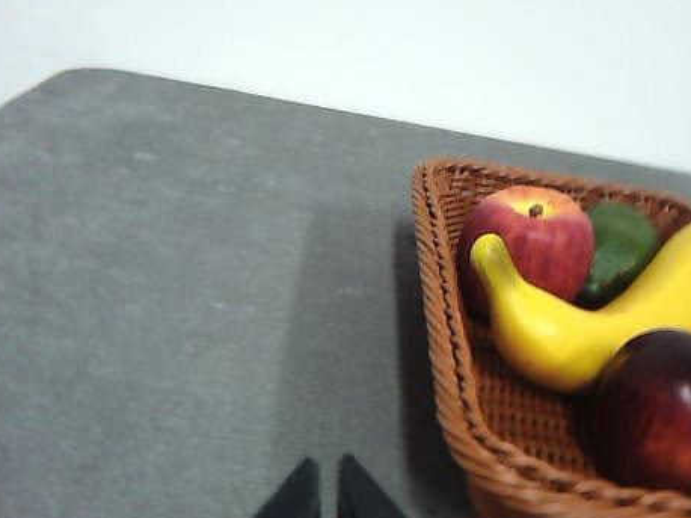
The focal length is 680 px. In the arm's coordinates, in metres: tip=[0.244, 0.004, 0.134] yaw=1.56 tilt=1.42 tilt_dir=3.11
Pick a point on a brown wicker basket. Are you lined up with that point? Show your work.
Brown wicker basket: pixel (498, 447)
Spot straight below the gripper: below the picture
Offset right in the picture ≈ 0.059 m
Offset up in the picture ≈ 0.075 m
Picture right, in the arm's axes = (cos(yaw), sin(yaw)) = (cos(1.56), sin(1.56)) = (0.011, 1.000)
Picture up, in the arm's axes = (-sin(yaw), cos(yaw)) = (-1.000, 0.011)
Move = offset right × picture right + offset up × picture up = 0.059 × (0.011, 1.000) + 0.075 × (-1.000, 0.011) = (-0.074, 0.060) m
New position = tip + move = (0.244, 0.004) + (-0.074, 0.060) = (0.170, 0.064) m
Length of the move = √((-0.074)² + 0.060²) = 0.095 m
Lined up (within 0.02 m)? 0.095 ≥ 0.02, so no
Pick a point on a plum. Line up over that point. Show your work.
Plum: pixel (673, 411)
Spot straight below the gripper: below the picture
Offset right in the picture ≈ 0.138 m
Offset up in the picture ≈ 0.116 m
Picture right, in the arm's axes = (cos(yaw), sin(yaw)) = (cos(1.56), sin(1.56)) = (0.011, 1.000)
Picture up, in the arm's axes = (-sin(yaw), cos(yaw)) = (-1.000, 0.011)
Move = offset right × picture right + offset up × picture up = 0.138 × (0.011, 1.000) + 0.116 × (-1.000, 0.011) = (-0.114, 0.139) m
New position = tip + move = (0.244, 0.004) + (-0.114, 0.139) = (0.130, 0.143) m
Length of the move = √((-0.114)² + 0.139²) = 0.180 m
Lined up already (within 0.02 m)? 0.180 ≥ 0.02, so no
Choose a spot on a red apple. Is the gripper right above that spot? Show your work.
Red apple: pixel (533, 239)
Spot straight below the gripper: below the picture
Offset right in the picture ≈ 0.105 m
Offset up in the picture ≈ 0.220 m
Picture right, in the arm's axes = (cos(yaw), sin(yaw)) = (cos(1.56), sin(1.56)) = (0.011, 1.000)
Picture up, in the arm's axes = (-sin(yaw), cos(yaw)) = (-1.000, 0.011)
Move = offset right × picture right + offset up × picture up = 0.105 × (0.011, 1.000) + 0.220 × (-1.000, 0.011) = (-0.219, 0.107) m
New position = tip + move = (0.244, 0.004) + (-0.219, 0.107) = (0.025, 0.111) m
Length of the move = √((-0.219)² + 0.107²) = 0.244 m
Lined up (within 0.02 m)? 0.244 ≥ 0.02, so no
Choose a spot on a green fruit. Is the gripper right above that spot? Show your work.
Green fruit: pixel (625, 245)
Spot straight below the gripper: below the picture
Offset right in the picture ≈ 0.172 m
Offset up in the picture ≈ 0.261 m
Picture right, in the arm's axes = (cos(yaw), sin(yaw)) = (cos(1.56), sin(1.56)) = (0.011, 1.000)
Picture up, in the arm's axes = (-sin(yaw), cos(yaw)) = (-1.000, 0.011)
Move = offset right × picture right + offset up × picture up = 0.172 × (0.011, 1.000) + 0.261 × (-1.000, 0.011) = (-0.259, 0.175) m
New position = tip + move = (0.244, 0.004) + (-0.259, 0.175) = (-0.015, 0.179) m
Length of the move = √((-0.259)² + 0.175²) = 0.313 m
Lined up (within 0.02 m)? 0.313 ≥ 0.02, so no
